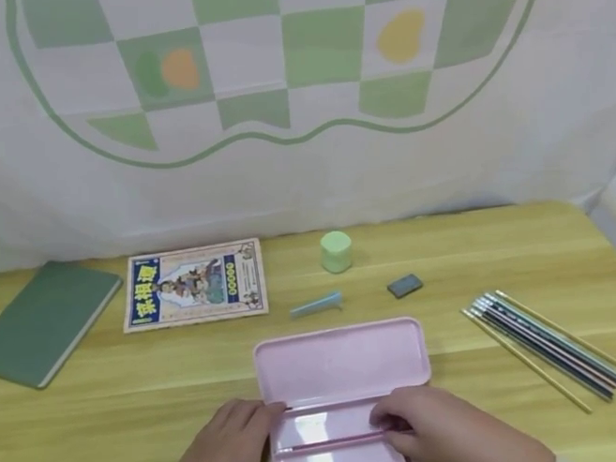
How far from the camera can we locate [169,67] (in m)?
0.491

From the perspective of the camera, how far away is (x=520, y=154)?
680 mm

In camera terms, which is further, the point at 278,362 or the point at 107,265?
the point at 107,265

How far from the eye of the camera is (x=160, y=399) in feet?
1.725

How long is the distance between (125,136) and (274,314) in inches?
12.67

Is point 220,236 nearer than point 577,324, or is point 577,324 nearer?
point 577,324

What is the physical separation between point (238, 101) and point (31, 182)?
0.283 metres

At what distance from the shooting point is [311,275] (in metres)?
0.676

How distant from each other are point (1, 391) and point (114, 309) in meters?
0.180

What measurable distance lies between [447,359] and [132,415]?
396 mm

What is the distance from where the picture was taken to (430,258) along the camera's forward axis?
2.250ft

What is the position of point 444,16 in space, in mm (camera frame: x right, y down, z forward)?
(140, -245, 499)

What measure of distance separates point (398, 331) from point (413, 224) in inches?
10.74

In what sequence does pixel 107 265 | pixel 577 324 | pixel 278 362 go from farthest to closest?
pixel 107 265, pixel 577 324, pixel 278 362

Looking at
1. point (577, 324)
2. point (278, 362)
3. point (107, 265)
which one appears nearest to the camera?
point (278, 362)

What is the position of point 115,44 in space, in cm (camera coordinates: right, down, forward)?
(-19.3, -20.7, 45.9)

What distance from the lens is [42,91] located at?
1.579 feet

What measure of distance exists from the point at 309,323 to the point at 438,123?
34.3cm

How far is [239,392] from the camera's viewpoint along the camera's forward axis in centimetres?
53.2

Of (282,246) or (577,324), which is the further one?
(282,246)

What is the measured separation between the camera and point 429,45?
1.701ft

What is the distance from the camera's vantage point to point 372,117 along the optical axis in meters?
0.585

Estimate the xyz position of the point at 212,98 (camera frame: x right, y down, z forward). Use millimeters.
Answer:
(-111, -169, 529)
